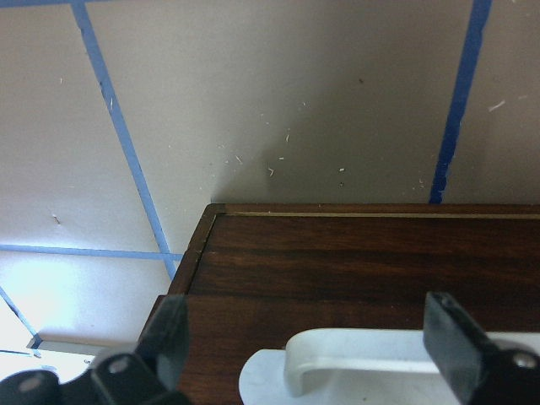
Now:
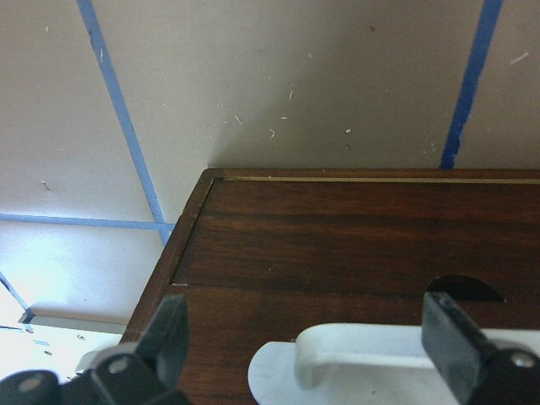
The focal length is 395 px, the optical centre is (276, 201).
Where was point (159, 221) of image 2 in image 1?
[165, 251]
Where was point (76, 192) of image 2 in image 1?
[85, 225]
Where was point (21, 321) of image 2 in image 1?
[29, 346]
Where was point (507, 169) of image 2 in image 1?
[492, 203]
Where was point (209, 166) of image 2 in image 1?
[212, 202]
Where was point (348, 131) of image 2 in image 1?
[341, 170]
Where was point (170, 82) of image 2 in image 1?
[175, 127]
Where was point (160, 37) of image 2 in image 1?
[166, 88]
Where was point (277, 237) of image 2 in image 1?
[276, 272]
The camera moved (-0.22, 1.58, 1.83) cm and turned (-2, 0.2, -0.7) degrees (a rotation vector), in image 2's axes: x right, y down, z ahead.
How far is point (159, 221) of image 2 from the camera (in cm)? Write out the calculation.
In image 1: (165, 251)
Lens distortion: small
Without the rotation = (165, 251) rotated by (2, -0.2, 0.7) degrees = (163, 236)
Parallax in y = 236 - 221 = 15 px
Pixels from centre = 236 - 201 = 35 px
Depth = (focal length * move down - pixels from centre * move ahead) / parallax = (395 * 1.58 - 35 * 1.83) / 15 = (624.1 - 64.05) / 15 = 560.05 / 15 = 37.3 cm
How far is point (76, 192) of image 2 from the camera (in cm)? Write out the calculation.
In image 1: (85, 225)
Lens distortion: small
Without the rotation = (85, 225) rotated by (2, -0.2, 0.7) degrees = (83, 209)
Parallax in y = 209 - 192 = 17 px
Pixels from centre = 209 - 201 = 8 px
Depth = (focal length * move down - pixels from centre * move ahead) / parallax = (395 * 1.58 - 8 * 1.83) / 17 = (624.1 - 14.64) / 17 = 609.46 / 17 = 35.9 cm
